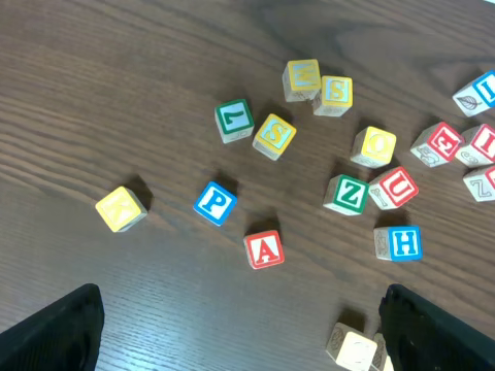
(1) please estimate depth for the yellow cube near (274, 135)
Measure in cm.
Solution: 31.4 centimeters
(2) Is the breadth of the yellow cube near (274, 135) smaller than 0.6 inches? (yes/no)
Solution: no
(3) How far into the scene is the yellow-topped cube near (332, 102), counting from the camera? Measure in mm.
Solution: 323 millimeters
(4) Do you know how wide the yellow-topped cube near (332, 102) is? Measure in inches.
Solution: 1.4 inches
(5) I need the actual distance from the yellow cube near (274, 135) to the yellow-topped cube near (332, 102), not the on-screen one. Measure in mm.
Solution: 66 millimeters
